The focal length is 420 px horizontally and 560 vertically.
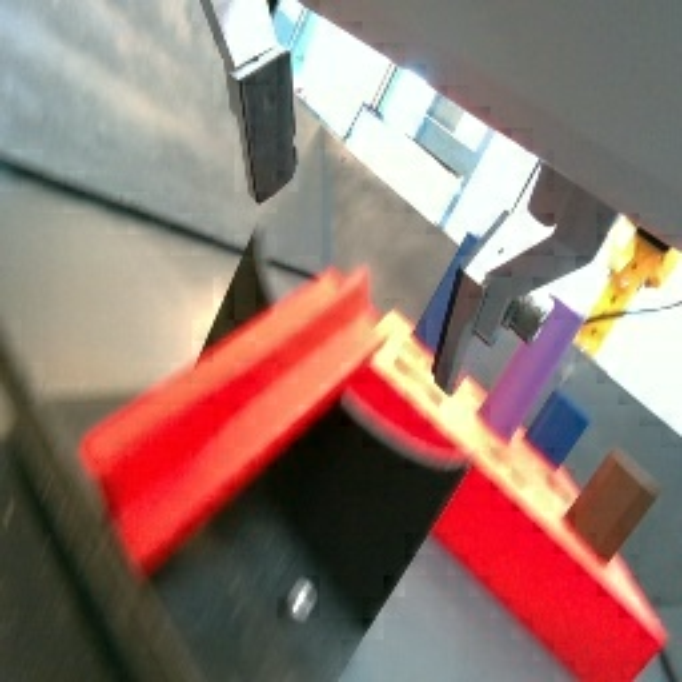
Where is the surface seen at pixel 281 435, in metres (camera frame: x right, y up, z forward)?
(-0.016, -0.022, 0.130)

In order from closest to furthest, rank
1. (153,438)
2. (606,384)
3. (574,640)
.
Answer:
1. (153,438)
2. (574,640)
3. (606,384)

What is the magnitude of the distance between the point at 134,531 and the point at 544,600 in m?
0.254

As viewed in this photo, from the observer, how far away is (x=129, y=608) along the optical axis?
0.083 m

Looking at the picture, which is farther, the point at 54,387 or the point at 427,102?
the point at 427,102

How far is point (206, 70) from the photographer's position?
1.415 ft

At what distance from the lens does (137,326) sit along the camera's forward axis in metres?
0.228

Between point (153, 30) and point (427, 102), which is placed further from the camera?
point (427, 102)

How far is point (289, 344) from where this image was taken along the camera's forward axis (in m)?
0.140

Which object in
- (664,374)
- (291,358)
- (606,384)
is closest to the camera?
(291,358)

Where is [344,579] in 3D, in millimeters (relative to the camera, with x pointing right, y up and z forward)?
(5, -72, 166)

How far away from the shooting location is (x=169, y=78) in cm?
38.1

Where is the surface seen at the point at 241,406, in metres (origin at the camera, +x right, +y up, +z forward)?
(-0.029, -0.015, 0.130)

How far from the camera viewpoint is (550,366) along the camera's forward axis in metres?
0.336

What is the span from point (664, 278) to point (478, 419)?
14.71 inches

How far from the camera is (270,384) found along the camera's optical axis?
13.7 cm

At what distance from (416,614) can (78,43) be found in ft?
1.197

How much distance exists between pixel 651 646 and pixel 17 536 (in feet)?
1.057

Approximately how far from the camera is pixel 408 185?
88.52 inches

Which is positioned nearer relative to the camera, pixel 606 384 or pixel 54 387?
pixel 54 387

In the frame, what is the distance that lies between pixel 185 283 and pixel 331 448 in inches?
7.38

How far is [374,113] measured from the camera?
235.0 cm

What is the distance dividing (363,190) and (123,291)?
18.18 inches
